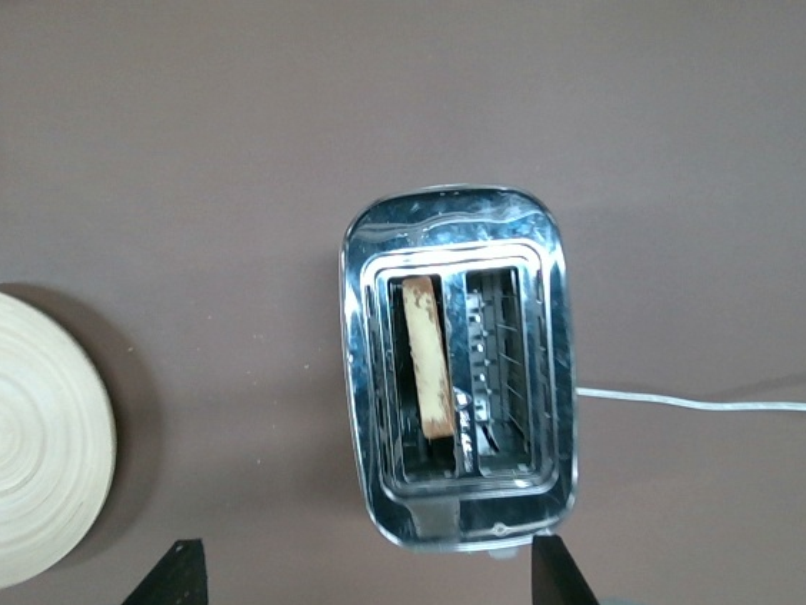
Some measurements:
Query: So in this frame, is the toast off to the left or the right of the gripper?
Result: Right.
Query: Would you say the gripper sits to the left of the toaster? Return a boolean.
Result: True
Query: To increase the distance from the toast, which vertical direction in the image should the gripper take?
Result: Down.
